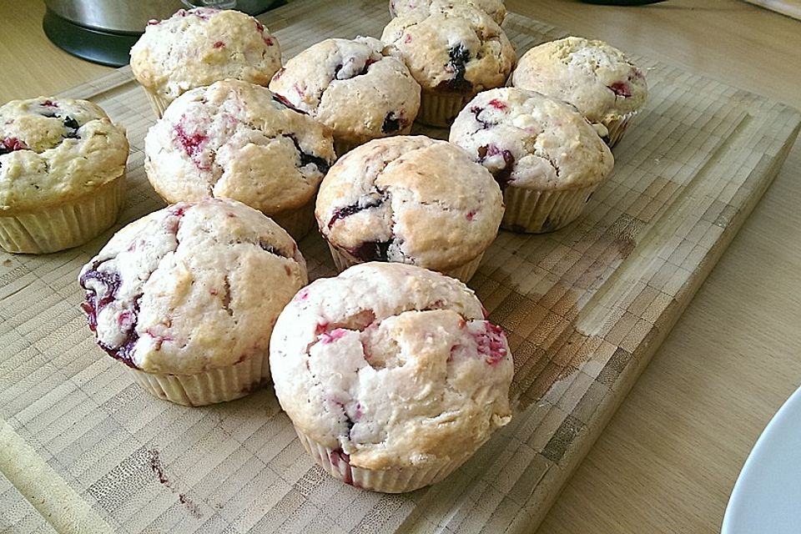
Which is further off, the dark blueberry in muffin near (359, 206) or the white paper baking cup near (376, 476)?
Answer:
the dark blueberry in muffin
Which is further off, the point at (260, 319) or the point at (740, 322)?
Answer:
the point at (740, 322)
Which is further off, the point at (551, 381) or the raspberry muffin near (390, 375)?
Answer:
the point at (551, 381)
